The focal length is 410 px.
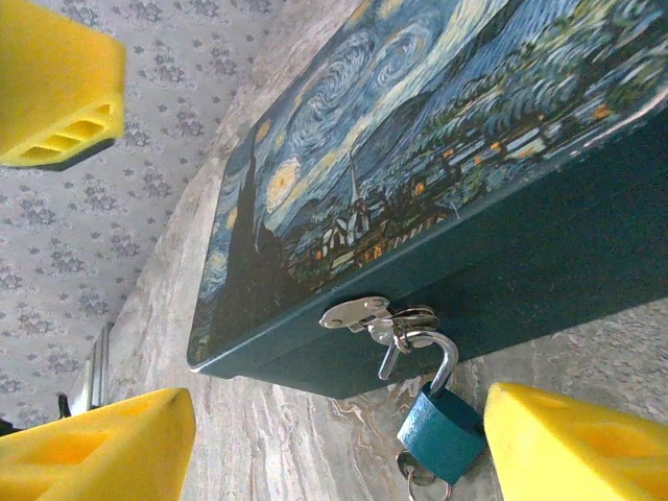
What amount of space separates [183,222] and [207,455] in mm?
360

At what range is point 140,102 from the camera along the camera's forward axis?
61.3 cm

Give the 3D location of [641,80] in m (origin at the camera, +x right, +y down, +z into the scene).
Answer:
(0.047, -0.026, 0.062)

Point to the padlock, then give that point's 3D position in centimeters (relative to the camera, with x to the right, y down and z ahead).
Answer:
[444,426], at (3.3, 5.4, 12.5)

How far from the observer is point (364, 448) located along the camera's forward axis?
0.557 feet

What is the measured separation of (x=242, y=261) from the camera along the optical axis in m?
0.15

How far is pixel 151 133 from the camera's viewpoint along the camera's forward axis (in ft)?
2.07

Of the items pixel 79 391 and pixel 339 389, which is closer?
pixel 339 389

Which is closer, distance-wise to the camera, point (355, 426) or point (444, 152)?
point (444, 152)

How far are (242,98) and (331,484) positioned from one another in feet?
1.74

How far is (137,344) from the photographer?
497mm

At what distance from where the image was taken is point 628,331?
113mm

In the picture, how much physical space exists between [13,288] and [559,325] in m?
0.74

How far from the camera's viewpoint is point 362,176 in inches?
4.43

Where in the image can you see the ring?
[415, 478]

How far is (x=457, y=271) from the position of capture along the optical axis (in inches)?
3.98

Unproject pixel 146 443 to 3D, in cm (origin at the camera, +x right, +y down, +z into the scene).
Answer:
(-3.4, 3.5, 7.3)

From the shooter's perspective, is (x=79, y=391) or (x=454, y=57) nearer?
(x=454, y=57)

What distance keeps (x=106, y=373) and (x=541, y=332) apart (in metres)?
0.59

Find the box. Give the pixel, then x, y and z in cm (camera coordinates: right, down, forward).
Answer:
(438, 94), at (2.5, -3.9, 10.1)

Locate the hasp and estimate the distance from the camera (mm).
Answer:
(360,312), 106 mm
